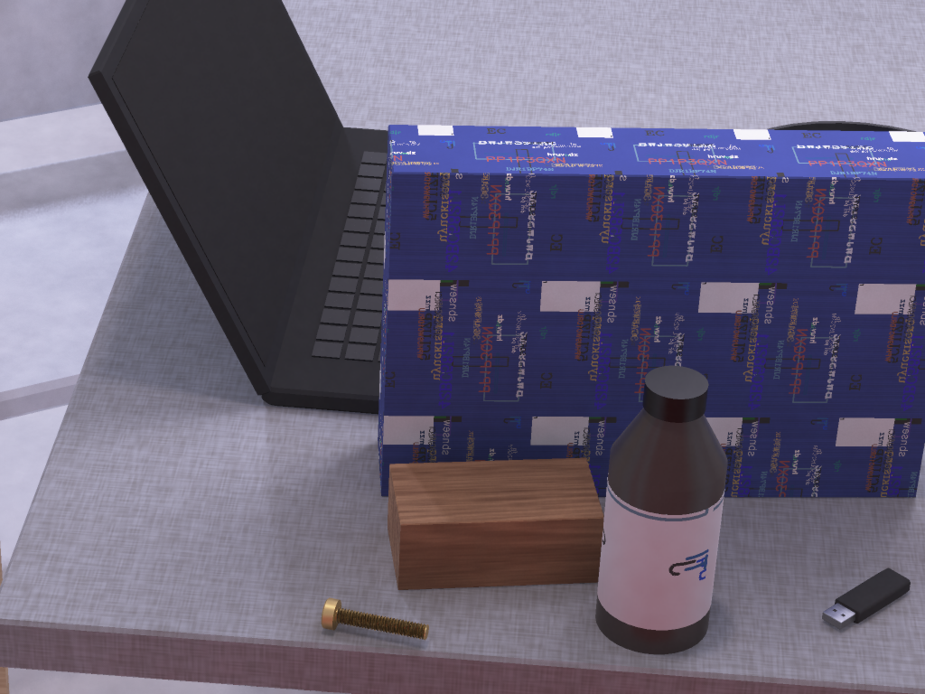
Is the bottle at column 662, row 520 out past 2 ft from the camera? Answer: yes
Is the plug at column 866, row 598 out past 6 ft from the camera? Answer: no
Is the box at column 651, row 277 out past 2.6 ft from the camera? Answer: yes
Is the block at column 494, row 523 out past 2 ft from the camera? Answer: yes
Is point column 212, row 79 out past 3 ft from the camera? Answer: yes
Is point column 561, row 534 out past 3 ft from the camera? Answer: yes
